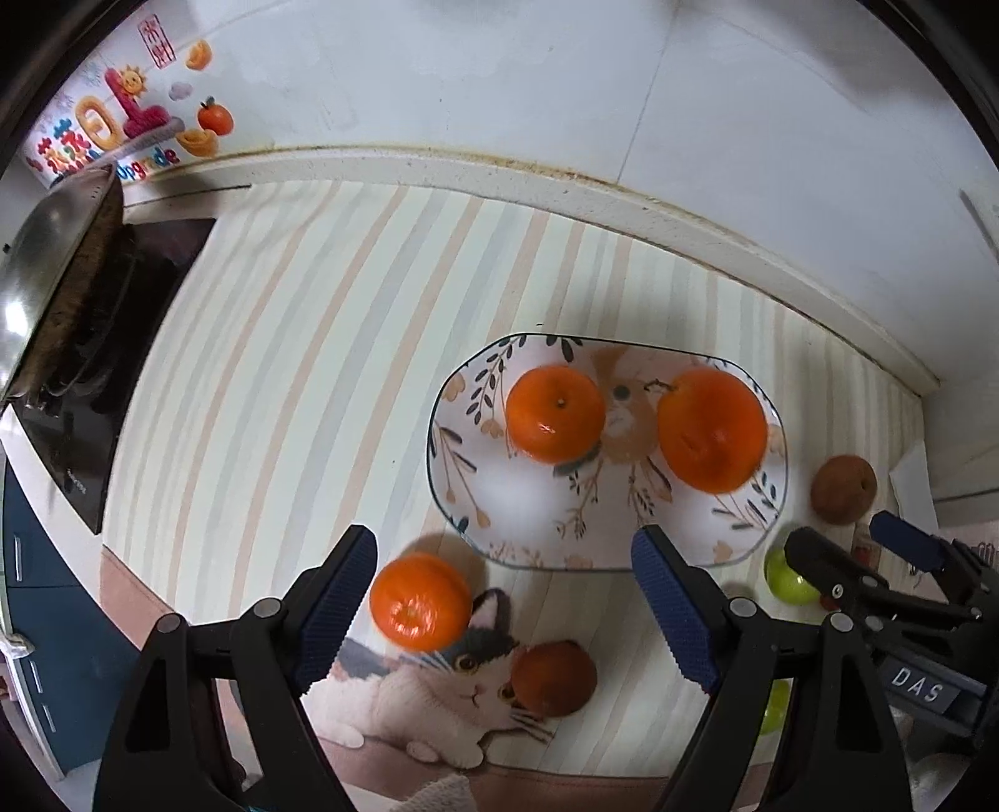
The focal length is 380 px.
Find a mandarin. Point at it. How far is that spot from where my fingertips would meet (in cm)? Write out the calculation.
Where the fingertips would meet: pixel (501, 523), depth ≈ 13.1 cm
Mandarin: pixel (556, 413), depth ≈ 22.1 cm
Forward = object depth − fingertip depth = 22.1 − 13.1 = 9.0 cm
Right of the fingertips ≈ 3.2 cm
Down from the fingertips ≈ -4.1 cm
Distance = √(forward² + right² + down²) = √(9.0² + 3.2² + (-4.1)²) = 10.4 cm
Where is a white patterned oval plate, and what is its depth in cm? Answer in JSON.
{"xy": [522, 511], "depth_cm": 25.4}
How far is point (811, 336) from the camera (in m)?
0.307
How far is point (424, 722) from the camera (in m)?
0.221
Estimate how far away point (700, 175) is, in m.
0.235
